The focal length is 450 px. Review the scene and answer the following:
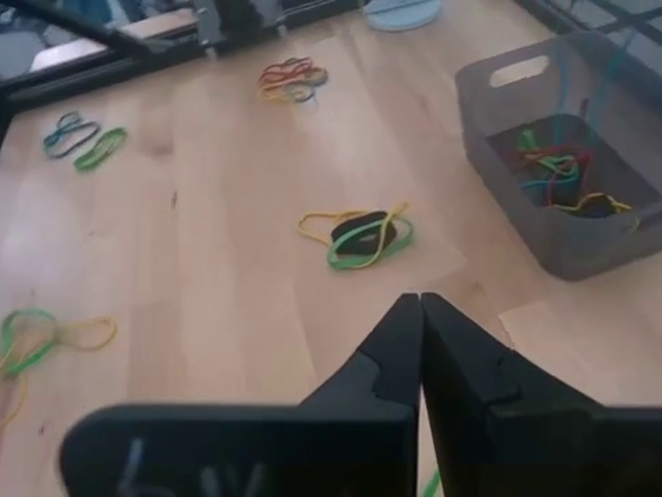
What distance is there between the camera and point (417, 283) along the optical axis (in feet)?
1.162

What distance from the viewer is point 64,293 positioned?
17.10 inches

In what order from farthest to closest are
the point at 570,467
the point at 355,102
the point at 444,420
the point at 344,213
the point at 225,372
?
the point at 355,102
the point at 344,213
the point at 225,372
the point at 444,420
the point at 570,467

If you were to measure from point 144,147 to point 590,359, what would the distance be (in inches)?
20.32

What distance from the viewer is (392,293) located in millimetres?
354

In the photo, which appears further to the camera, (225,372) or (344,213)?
(344,213)

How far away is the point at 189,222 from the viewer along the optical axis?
17.93 inches

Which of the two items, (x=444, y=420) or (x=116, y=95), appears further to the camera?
(x=116, y=95)

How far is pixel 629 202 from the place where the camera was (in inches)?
13.70

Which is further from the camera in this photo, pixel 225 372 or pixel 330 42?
pixel 330 42

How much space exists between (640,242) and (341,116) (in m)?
0.330

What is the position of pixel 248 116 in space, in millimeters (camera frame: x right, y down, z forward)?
(-97, -158, 547)

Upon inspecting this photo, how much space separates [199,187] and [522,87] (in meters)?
0.337

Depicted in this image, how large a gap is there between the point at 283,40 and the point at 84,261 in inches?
15.81

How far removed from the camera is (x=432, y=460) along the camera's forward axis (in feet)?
0.900

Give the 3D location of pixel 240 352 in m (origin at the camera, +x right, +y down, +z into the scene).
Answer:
(-0.069, 0.080, 0.354)

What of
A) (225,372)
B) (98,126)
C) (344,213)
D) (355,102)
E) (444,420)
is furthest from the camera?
(98,126)

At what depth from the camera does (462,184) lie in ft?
1.335

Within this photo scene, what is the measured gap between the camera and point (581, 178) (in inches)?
14.08

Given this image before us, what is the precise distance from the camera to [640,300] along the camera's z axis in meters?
0.302

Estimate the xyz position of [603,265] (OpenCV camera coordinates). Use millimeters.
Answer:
(201, 13, 313)

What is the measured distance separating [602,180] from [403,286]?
19.8 cm

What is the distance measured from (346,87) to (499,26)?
0.710 ft
